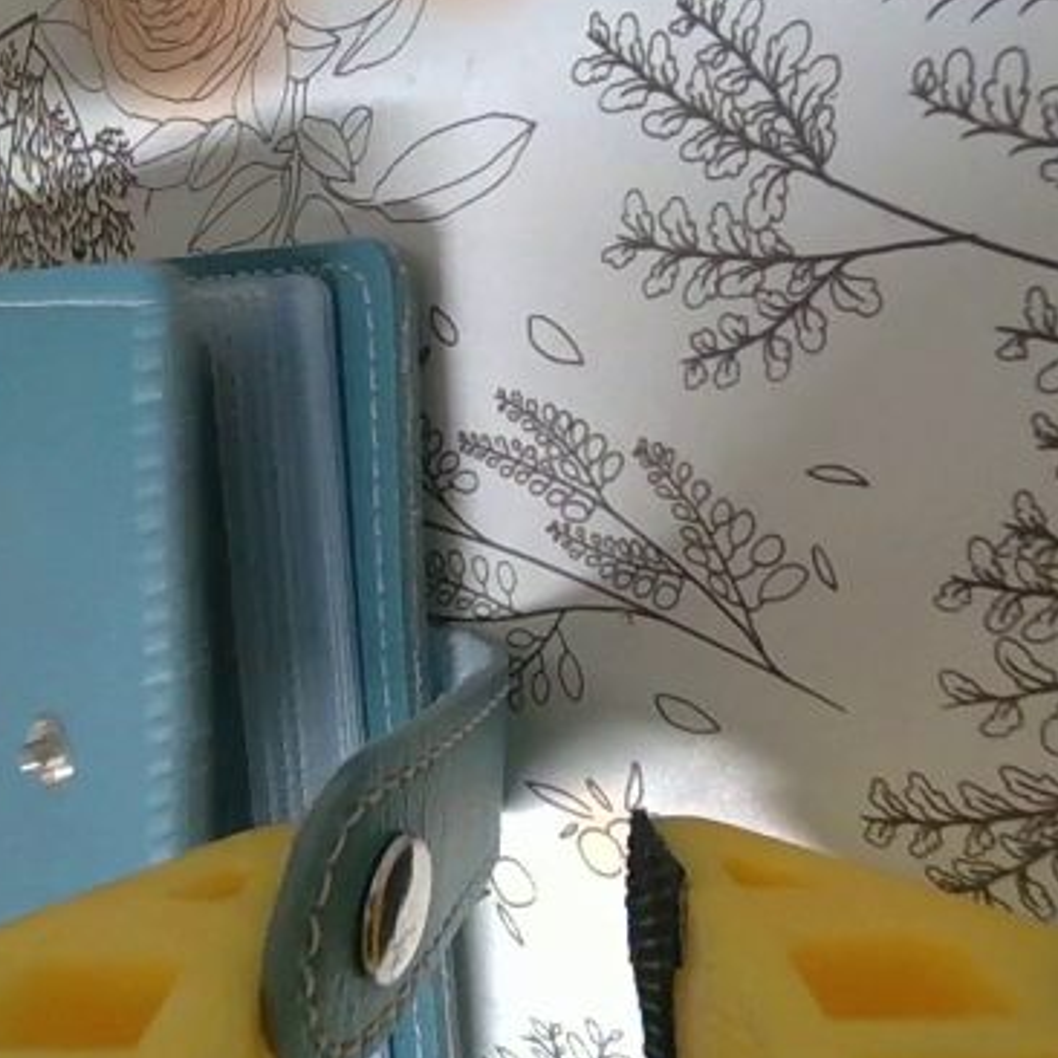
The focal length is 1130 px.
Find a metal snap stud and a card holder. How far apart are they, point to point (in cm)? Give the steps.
Metal snap stud: pixel (400, 883), depth ≈ 8.5 cm
Card holder: pixel (169, 469), depth ≈ 10.3 cm
Gap in the image plane ≈ 3.8 cm
Depth gap = 10.3 - 8.5 = 1.8 cm
Distance = sqrt(gap in the image plane^2 + depth gap^2) = sqrt(3.8^2 + 1.8^2) = 4.2 cm
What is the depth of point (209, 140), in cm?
13.2
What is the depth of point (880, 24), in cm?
8.6
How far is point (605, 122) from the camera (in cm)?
10.1
